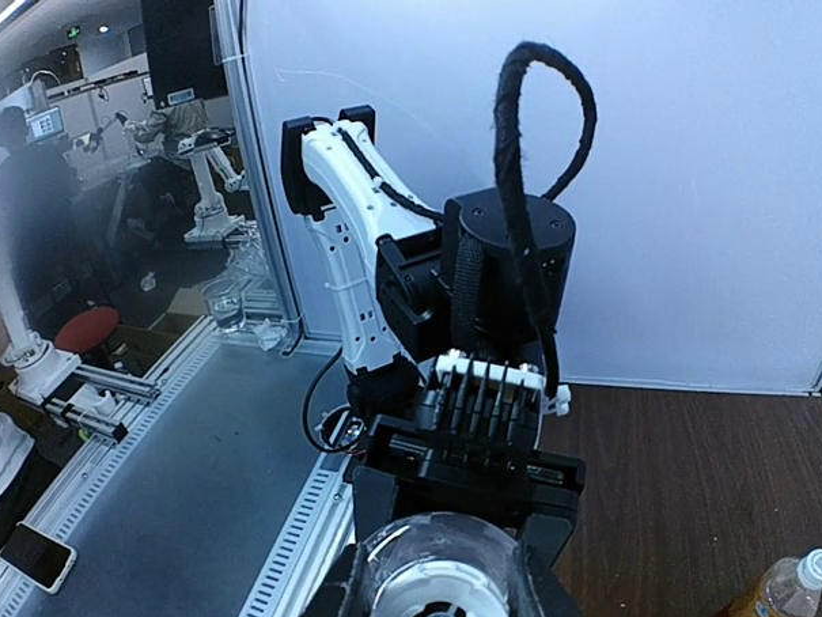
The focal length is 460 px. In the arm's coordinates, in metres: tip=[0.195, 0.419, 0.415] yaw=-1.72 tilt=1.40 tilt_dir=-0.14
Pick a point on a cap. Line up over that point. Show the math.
Cap: at (432, 614)
Going straight down, the gripper lands at: (439, 570)
Error right in the image ≈ -0.001 m
Error up in the image ≈ -0.012 m
Image right, in the arm's axes = (cos(yaw), sin(yaw)) = (cos(-1.72), sin(-1.72)) = (-0.149, -0.989)
Image up, in the arm's axes = (-sin(yaw), cos(yaw)) = (0.989, -0.149)
Move = error right × image right + error up × image up = -0.001 × (-0.149, -0.989) + (-0.012) × (0.989, -0.149) = (-0.012, 0.003) m
New position = tip + move = (0.195, 0.419) + (-0.012, 0.003) = (0.183, 0.422) m
Distance to move = √((-0.012)² + 0.003²) = 0.012 m
Lined up before the move (within 0.02 m)? 0.012 < 0.02, so yes
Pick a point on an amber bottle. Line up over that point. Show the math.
Amber bottle: at (772, 605)
Going straight down, the gripper lands at: (439, 570)
Error right in the image ≈ 0.270 m
Error up in the image ≈ 0.043 m (measured parallel to the ground, though from here the point appears below the landing spot)
Image right, in the arm's axes = (cos(yaw), sin(yaw)) = (cos(-1.72), sin(-1.72)) = (-0.149, -0.989)
Image up, in the arm's axes = (-sin(yaw), cos(yaw)) = (0.989, -0.149)
Move = error right × image right + error up × image up = 0.270 × (-0.149, -0.989) + 0.043 × (0.989, -0.149) = (0.002, -0.273) m
New position = tip + move = (0.195, 0.419) + (0.002, -0.273) = (0.197, 0.146) m
Distance to move = √(0.002² + (-0.273)²) = 0.273 m
Lined up before the move (within 0.02 m)? 0.273 ≥ 0.02, so no
